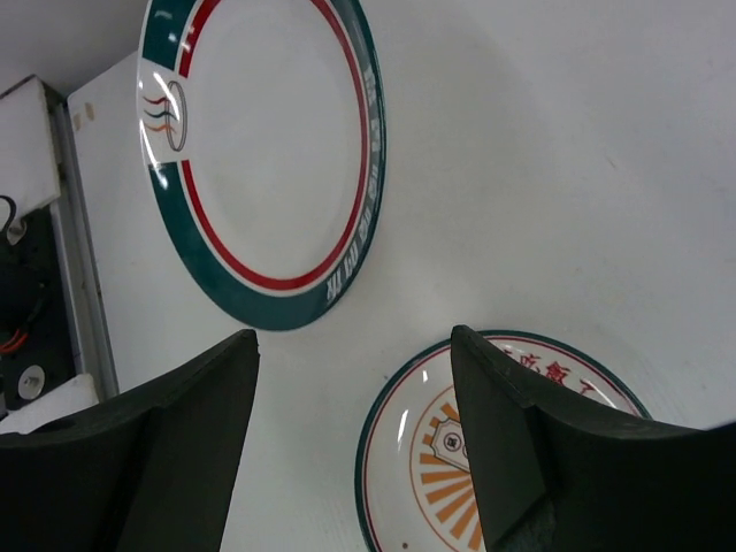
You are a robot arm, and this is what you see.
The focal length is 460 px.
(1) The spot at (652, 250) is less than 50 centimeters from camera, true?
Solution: yes
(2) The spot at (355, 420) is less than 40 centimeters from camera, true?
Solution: yes
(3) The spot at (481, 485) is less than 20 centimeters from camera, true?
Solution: yes
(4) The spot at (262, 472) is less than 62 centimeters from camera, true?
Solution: yes
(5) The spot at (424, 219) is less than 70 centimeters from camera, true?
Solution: yes
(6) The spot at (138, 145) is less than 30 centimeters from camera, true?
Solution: no
